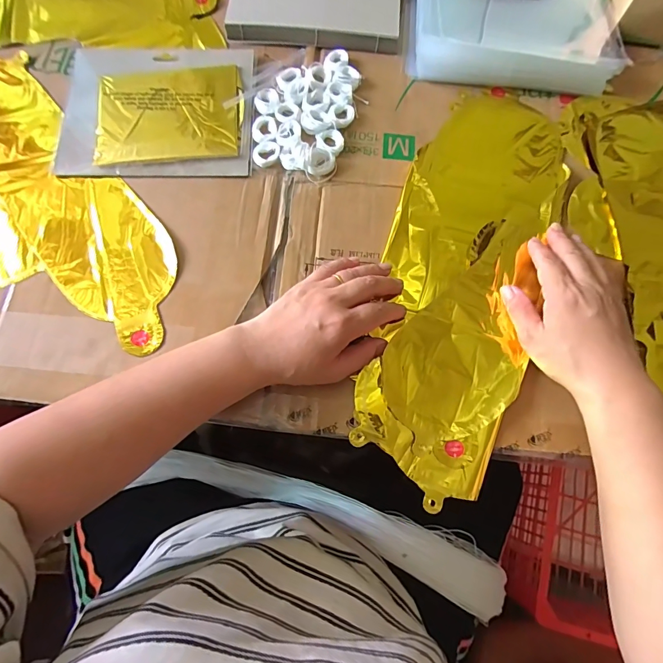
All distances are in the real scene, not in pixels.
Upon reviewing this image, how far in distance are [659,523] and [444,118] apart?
40.5 centimetres

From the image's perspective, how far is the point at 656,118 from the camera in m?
0.422

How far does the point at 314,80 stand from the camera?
0.430m

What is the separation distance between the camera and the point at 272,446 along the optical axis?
1092mm

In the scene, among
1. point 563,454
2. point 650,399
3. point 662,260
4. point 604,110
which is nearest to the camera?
point 650,399

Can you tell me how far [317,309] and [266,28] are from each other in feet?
1.208

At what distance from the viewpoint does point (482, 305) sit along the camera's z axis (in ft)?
1.183

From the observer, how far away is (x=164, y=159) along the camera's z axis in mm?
403

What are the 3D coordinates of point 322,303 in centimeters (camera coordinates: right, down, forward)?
(-0.7, -2.2, 30.7)

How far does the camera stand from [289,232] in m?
0.384

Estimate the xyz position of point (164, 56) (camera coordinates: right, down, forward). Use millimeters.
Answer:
(-191, -316, 450)

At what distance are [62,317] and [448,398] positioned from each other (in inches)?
13.39

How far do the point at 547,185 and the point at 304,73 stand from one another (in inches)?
11.28

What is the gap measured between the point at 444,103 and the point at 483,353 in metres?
0.285

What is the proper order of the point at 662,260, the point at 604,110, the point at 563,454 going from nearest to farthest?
the point at 563,454
the point at 662,260
the point at 604,110

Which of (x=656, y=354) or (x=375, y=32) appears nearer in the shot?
(x=656, y=354)

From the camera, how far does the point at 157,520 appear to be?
1.569ft

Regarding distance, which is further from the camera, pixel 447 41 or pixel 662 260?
pixel 447 41

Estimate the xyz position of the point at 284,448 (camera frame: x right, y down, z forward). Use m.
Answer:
(-0.131, 0.328, 1.096)

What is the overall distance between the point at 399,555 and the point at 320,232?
37.4 centimetres

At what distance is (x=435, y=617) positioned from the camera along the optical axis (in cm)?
44.2

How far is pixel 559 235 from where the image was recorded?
35.9cm

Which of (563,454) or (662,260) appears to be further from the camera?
(662,260)
